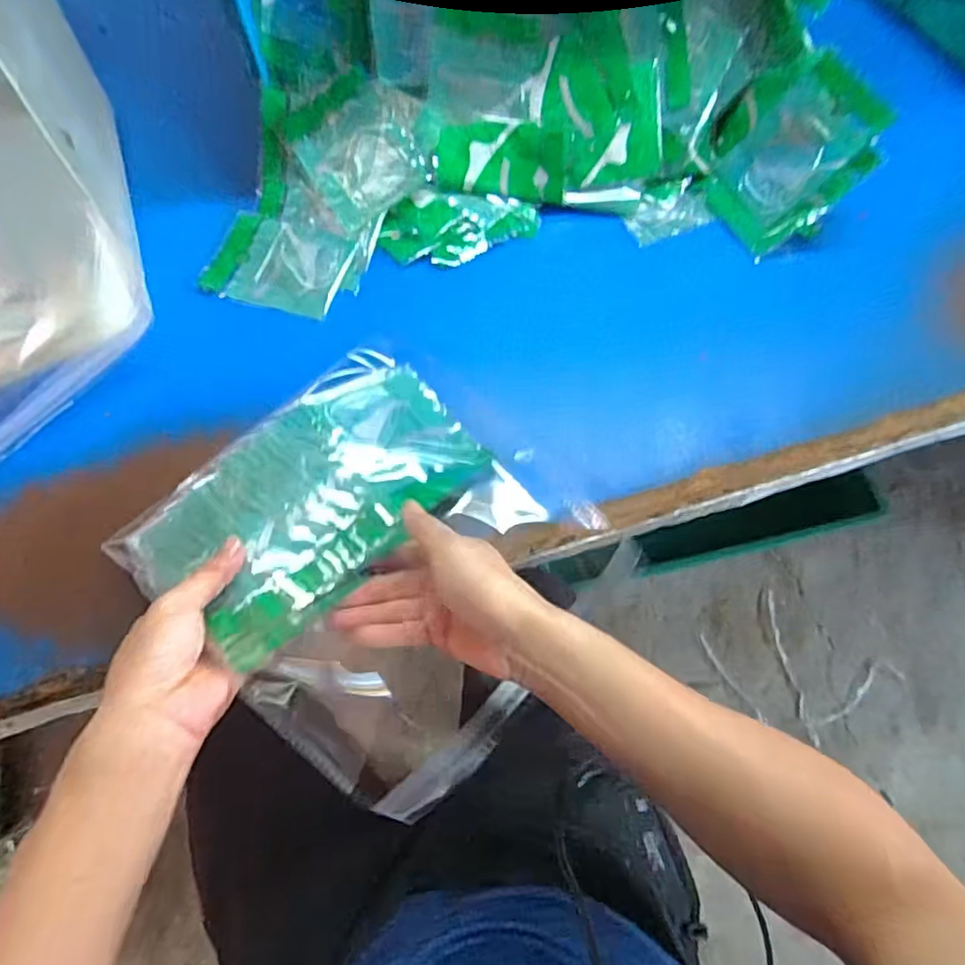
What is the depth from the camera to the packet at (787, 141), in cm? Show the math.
Edges: (860, 78), (719, 221)
Actual size parallel to the image plane ~ 20.8 cm
Size in the image = sqrt((860 - 719)**2 + (221 - 78)**2) = 201 px
Focal length ~ 590 px
Depth = focal length * actual size / size in the image = 590 * 20.8 / 201 = 61.1 cm
